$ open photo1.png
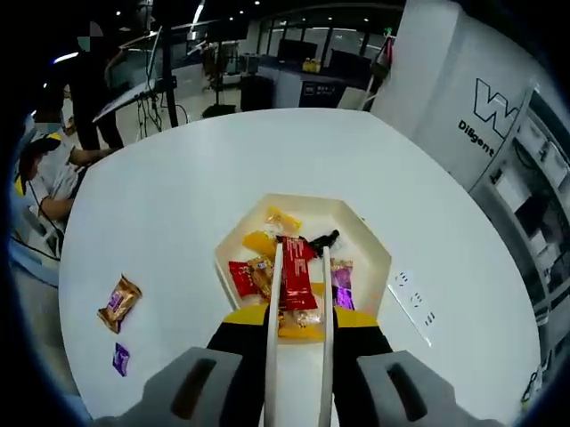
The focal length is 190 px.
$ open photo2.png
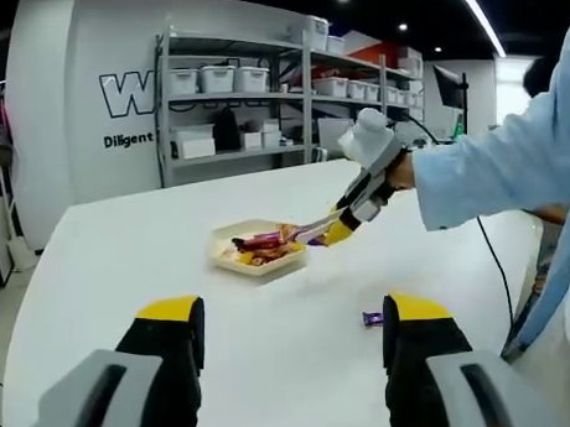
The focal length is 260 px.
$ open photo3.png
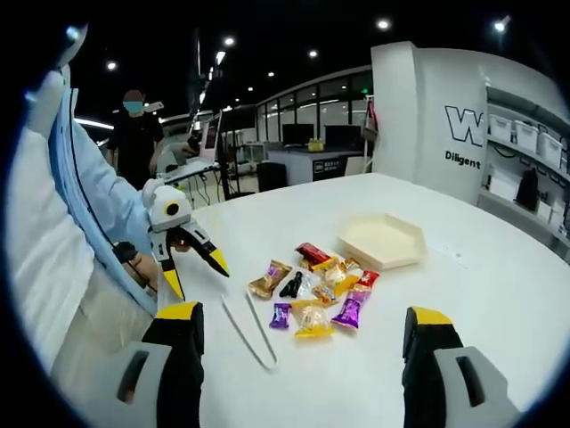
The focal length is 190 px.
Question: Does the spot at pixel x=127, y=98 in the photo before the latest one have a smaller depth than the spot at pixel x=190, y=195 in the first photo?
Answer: No

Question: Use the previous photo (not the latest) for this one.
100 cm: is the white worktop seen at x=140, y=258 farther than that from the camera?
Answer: No

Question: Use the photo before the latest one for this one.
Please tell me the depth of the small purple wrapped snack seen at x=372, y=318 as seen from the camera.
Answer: 34.6 cm

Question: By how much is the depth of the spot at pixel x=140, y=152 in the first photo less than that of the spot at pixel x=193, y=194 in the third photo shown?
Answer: 304.2 cm

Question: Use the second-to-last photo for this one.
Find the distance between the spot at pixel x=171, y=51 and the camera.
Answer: 212.7 cm

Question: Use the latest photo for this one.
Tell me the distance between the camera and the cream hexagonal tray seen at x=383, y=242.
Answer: 40.9 cm

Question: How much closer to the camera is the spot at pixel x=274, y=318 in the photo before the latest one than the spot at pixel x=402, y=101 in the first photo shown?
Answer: 125.2 cm

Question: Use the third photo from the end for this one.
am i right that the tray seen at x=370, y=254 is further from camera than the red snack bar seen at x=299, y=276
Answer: Yes

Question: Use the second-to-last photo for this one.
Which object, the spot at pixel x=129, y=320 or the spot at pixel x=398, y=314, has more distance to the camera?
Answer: The spot at pixel x=129, y=320

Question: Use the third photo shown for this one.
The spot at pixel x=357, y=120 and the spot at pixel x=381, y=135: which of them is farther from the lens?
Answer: The spot at pixel x=357, y=120

